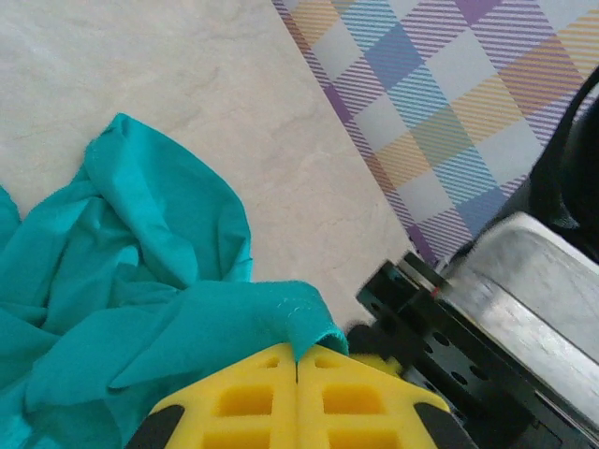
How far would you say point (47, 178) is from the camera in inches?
12.93

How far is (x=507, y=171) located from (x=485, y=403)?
61.8 centimetres

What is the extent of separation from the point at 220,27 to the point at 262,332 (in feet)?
1.964

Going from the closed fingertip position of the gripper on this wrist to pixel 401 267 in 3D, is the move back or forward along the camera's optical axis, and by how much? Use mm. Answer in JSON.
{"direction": "forward", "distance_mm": 52}

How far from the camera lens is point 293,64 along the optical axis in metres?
0.681

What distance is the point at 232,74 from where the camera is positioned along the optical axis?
554 mm

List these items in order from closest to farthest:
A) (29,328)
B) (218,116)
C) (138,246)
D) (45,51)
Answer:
(29,328) < (138,246) < (45,51) < (218,116)

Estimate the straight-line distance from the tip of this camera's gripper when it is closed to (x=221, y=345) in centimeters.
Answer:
3.0

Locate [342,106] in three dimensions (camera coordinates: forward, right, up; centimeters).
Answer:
(78.4, 10.2, 25.6)

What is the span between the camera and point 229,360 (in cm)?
11.1

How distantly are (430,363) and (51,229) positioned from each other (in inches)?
11.43

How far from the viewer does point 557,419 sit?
0.111 meters

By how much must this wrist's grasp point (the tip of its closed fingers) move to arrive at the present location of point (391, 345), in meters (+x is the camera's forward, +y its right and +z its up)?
(0.040, 0.034, -0.008)

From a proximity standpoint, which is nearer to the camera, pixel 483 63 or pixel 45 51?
pixel 45 51

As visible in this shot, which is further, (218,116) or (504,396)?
(218,116)

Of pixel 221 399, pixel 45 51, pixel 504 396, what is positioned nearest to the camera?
pixel 221 399

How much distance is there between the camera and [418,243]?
0.789 m

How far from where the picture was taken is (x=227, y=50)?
0.569 metres

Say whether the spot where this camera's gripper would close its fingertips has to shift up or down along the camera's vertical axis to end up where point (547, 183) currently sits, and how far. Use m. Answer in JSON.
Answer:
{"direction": "up", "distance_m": 0.053}

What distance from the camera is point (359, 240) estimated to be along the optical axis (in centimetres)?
60.0

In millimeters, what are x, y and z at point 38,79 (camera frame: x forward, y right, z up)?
(359, -252, 144)

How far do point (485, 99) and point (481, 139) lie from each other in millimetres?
69

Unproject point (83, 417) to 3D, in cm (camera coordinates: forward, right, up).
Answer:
(22.2, -12.8, -11.7)

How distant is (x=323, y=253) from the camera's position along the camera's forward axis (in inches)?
20.85

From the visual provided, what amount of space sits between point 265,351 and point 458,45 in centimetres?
69.8

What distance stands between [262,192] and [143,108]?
0.581 feet
